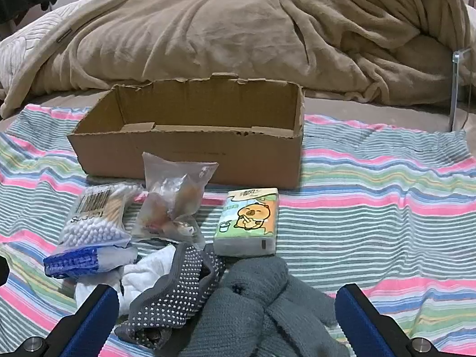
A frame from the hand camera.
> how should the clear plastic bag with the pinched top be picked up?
gently, by its pinched top
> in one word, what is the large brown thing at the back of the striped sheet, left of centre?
box
> What's the camera's distance to the green tissue pack near (249, 222)?
0.210 meters
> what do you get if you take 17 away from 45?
28
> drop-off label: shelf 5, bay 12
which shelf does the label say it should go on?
shelf 5
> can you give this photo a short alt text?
an open cardboard box on a striped sheet with small packets and grey and white fabric items in front of it.
> How far away does the open cardboard box near (195, 141) sit from the point where this was shot?
0.248 meters
